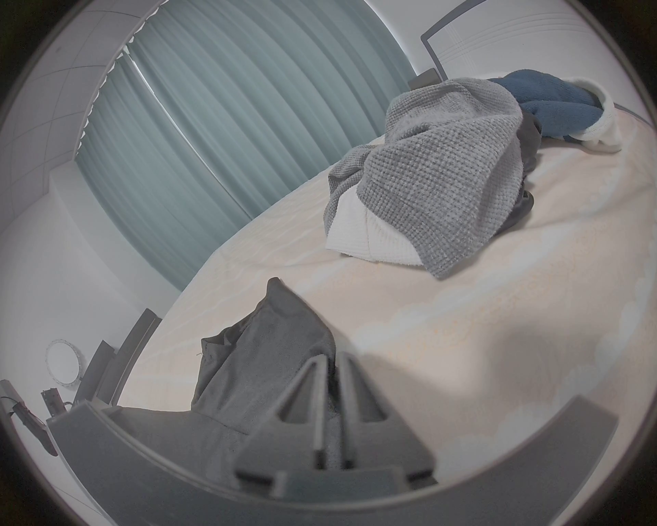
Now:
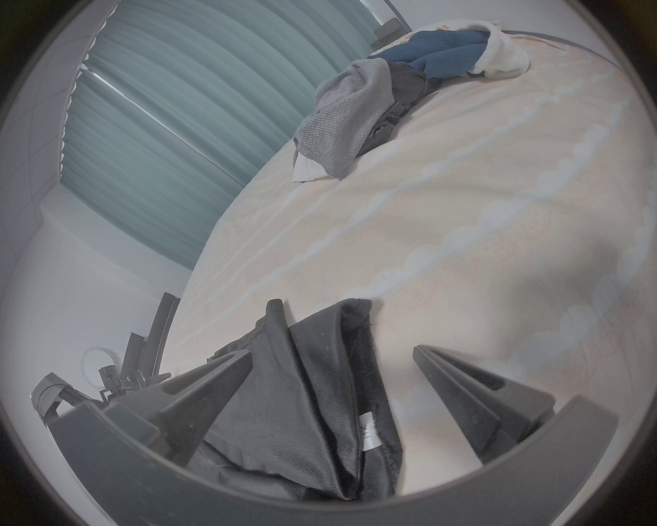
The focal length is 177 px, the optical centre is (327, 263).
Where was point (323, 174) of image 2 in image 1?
[410, 260]
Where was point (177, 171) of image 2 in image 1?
[186, 187]
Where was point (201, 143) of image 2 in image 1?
[216, 164]
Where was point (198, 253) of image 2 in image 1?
[190, 277]
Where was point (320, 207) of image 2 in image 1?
[406, 348]
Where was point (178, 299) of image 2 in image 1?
[159, 319]
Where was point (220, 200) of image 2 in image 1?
[224, 228]
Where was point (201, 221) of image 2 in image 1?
[199, 244]
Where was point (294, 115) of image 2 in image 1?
[316, 155]
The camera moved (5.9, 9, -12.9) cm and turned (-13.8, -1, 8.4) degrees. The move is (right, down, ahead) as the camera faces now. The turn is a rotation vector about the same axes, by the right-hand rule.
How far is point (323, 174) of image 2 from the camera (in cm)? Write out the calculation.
Same point in image 1: (410, 260)
Lens distortion: small
Corrected for the turn = (410, 260) rotated by (13.8, 1, -8.4) degrees = (413, 203)
Shift in x = 413 − 323 = 90 px
Pixels from centre = 413 − 327 = 86 px
Depth = (focal length × move right − pixels from centre × move ahead) / shift = (177 × 5.9 − 86 × (-12.9)) / 90 = (1044.3 − (-1109.4)) / 90 = 2153.7 / 90 = 23.9 cm
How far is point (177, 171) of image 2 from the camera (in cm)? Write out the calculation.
Same point in image 1: (186, 187)
Lens distortion: too large to triangulate
Depth ≈ 123.3 cm
